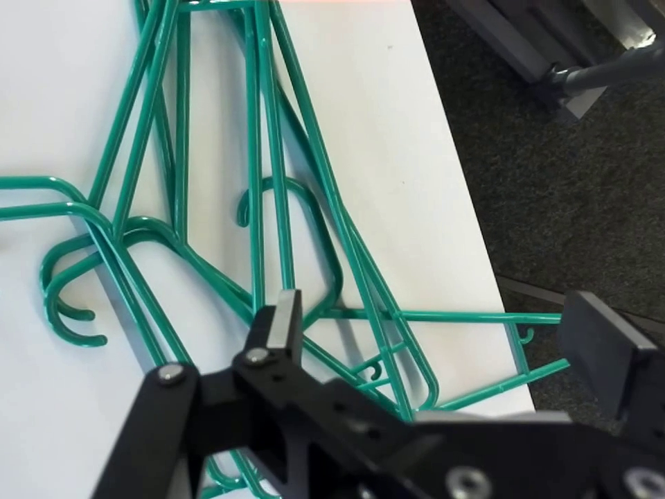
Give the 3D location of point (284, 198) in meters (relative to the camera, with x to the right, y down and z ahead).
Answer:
(-0.034, -0.036, 0.338)

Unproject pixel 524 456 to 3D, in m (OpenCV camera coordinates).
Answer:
(0.032, 0.035, 0.080)

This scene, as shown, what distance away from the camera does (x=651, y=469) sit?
7.2cm

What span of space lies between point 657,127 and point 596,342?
50.56 inches

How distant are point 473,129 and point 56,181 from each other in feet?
3.171

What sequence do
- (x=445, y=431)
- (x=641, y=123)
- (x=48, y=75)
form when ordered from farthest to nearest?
(x=641, y=123) → (x=48, y=75) → (x=445, y=431)

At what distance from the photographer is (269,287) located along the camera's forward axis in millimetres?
369

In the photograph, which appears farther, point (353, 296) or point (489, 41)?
point (489, 41)

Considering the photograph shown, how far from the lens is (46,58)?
1.062ft

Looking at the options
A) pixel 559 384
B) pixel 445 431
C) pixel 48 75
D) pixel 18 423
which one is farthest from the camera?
pixel 559 384

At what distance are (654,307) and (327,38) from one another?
4.227ft

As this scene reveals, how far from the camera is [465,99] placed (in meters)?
1.092

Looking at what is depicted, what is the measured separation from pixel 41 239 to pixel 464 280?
1.056ft

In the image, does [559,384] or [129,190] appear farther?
[559,384]

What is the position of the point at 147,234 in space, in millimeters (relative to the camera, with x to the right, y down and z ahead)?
(-135, -11, 347)

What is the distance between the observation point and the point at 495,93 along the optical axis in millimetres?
1096

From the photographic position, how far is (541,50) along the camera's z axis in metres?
1.016

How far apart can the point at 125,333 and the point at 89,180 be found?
11.8 cm

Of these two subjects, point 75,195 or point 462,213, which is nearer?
point 75,195

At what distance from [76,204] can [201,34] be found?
145mm

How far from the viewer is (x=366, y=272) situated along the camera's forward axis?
1.200ft

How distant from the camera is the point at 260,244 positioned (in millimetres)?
345

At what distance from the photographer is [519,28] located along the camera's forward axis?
1.004m
